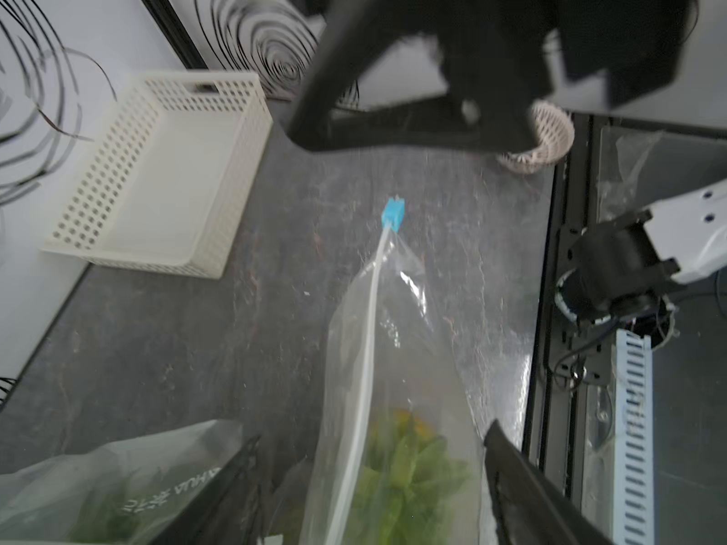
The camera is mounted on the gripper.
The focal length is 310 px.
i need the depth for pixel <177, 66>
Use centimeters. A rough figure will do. Around 65 cm.
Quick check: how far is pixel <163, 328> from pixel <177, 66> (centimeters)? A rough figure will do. Around 52 cm.
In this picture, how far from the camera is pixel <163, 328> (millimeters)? Around 475 mm.
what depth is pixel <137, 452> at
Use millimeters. Around 259 mm.
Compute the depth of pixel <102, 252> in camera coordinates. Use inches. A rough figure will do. Around 17 in.
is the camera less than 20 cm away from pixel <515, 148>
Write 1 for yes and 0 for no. 1
